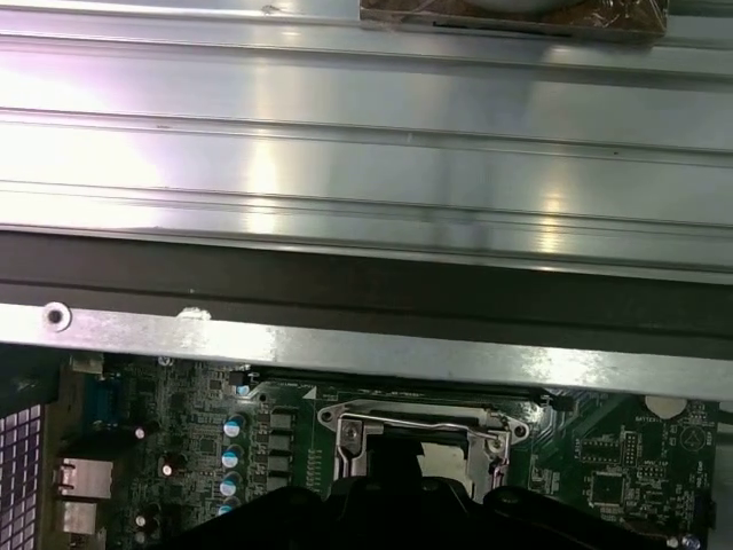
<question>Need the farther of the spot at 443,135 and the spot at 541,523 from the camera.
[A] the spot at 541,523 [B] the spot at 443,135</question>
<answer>[B]</answer>
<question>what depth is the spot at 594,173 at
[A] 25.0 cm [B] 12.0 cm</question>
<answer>[A]</answer>
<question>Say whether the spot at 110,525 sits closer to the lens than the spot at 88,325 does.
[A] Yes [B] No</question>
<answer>[B]</answer>
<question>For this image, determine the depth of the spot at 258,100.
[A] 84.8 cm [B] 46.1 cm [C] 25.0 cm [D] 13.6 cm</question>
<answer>[C]</answer>
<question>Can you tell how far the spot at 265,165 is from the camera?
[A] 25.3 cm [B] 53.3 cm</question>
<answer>[A]</answer>
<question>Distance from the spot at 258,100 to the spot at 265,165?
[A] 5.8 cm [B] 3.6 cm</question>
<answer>[B]</answer>
